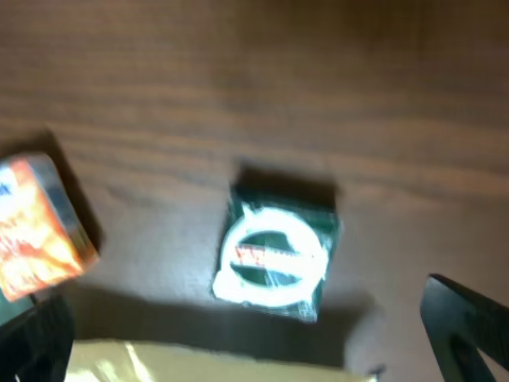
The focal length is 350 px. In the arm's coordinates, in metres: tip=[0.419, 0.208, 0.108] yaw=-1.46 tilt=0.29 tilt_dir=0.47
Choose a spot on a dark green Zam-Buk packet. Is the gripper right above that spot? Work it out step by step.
Dark green Zam-Buk packet: at (282, 235)
Spot straight below the gripper: (253, 230)
Error right in the image ~ 0.015 m
Error up in the image ~ -0.002 m
Image right, in the arm's axes = (cos(yaw), sin(yaw)) = (cos(-1.46), sin(-1.46)) = (0.111, -0.994)
Image up, in the arm's axes = (-sin(yaw), cos(yaw)) = (0.994, 0.111)
Move = error right * image right + error up * image up = 0.015 * (0.111, -0.994) + (-0.002) * (0.994, 0.111) = (0.000, -0.015) m
Target = tip + move = (0.419, 0.208) + (0.000, -0.015) = (0.419, 0.193) m
Distance to move = sqrt(0.000**2 + (-0.015)**2) = 0.015 m
Lined up (within 0.02 m)? 0.015 < 0.02, so yes
